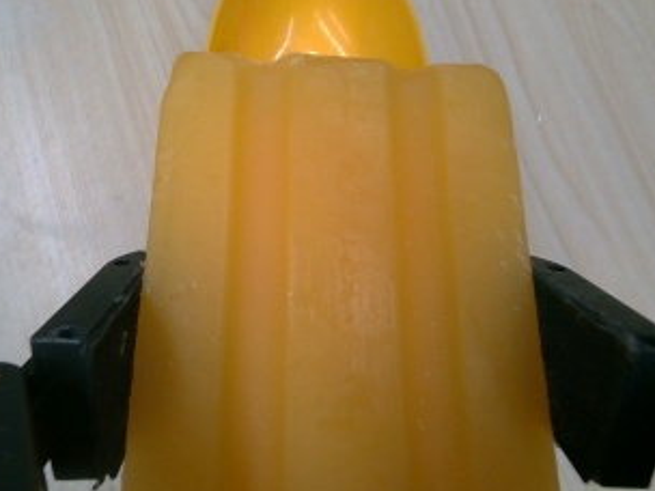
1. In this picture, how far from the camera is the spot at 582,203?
230 millimetres
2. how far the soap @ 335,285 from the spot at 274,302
10 millimetres
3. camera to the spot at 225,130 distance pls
83 millimetres
